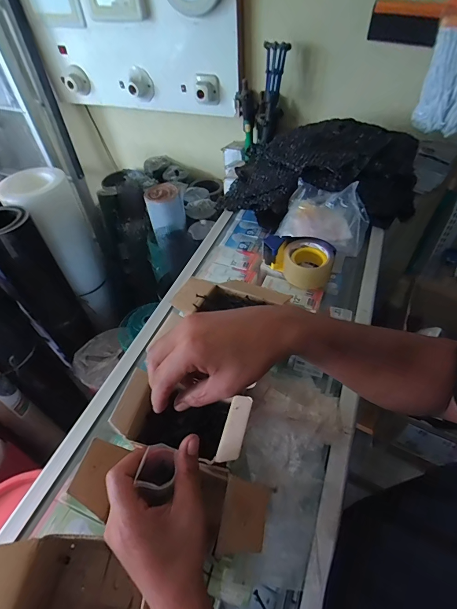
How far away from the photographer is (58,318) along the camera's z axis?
1.27m

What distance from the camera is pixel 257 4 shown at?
102.1cm

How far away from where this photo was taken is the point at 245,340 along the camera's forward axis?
0.29 metres

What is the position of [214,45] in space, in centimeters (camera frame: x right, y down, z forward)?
(-4.5, -82.5, 106.7)

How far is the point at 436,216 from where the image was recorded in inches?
46.47

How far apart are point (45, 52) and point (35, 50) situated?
0.117 ft

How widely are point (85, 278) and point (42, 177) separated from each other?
41.7 cm

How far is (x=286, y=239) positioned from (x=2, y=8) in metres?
1.42

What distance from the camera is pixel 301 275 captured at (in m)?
0.66

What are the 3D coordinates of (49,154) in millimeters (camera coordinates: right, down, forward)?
(-785, -661, 1476)

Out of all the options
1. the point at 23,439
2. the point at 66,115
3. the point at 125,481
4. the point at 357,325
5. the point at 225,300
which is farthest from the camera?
the point at 66,115

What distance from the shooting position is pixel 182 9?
1.03m

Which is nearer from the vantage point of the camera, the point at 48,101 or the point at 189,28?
the point at 189,28

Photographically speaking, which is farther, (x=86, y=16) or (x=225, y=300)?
(x=86, y=16)

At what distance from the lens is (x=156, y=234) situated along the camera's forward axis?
114.0 cm

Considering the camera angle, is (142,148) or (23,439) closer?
(23,439)

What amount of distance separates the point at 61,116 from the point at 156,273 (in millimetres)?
975

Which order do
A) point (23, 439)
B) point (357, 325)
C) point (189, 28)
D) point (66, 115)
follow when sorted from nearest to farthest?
point (357, 325)
point (189, 28)
point (23, 439)
point (66, 115)

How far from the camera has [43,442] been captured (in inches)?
54.62

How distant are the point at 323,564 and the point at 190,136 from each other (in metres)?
1.49

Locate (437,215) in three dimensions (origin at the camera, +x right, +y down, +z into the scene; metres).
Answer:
(0.733, -0.311, 1.177)

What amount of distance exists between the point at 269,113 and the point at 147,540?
1179 millimetres

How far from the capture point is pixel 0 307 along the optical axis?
1.23 m
